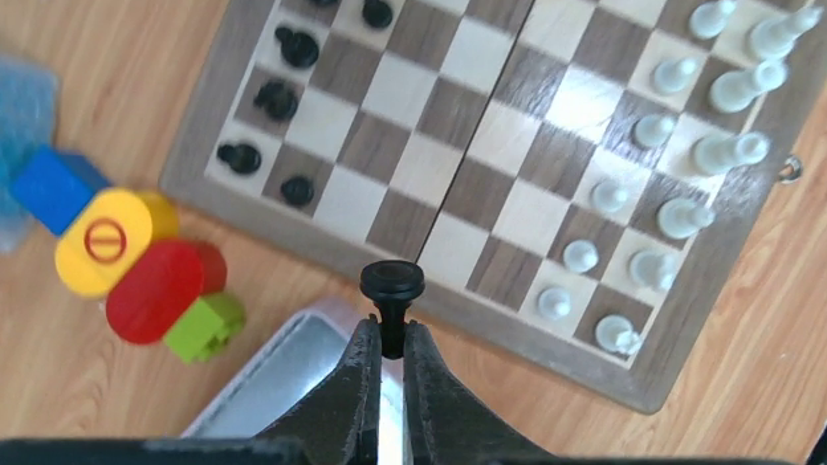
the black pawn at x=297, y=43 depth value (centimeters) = 28.4
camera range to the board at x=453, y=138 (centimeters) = 28.8
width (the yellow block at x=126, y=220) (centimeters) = 3.8
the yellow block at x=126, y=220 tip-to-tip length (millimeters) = 69
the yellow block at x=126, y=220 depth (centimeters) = 30.0
